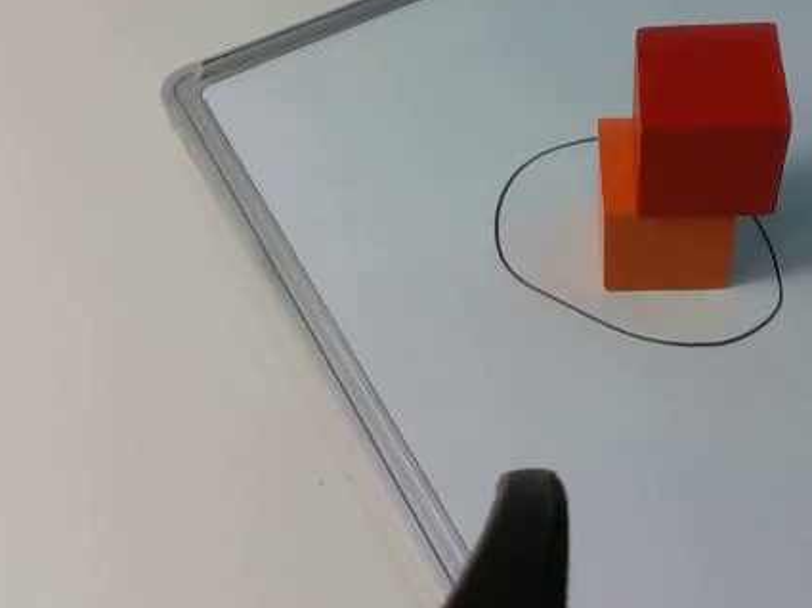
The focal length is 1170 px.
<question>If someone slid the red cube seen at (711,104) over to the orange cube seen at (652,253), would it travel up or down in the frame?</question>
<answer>down</answer>
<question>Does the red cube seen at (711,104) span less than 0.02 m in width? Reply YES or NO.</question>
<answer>NO.</answer>
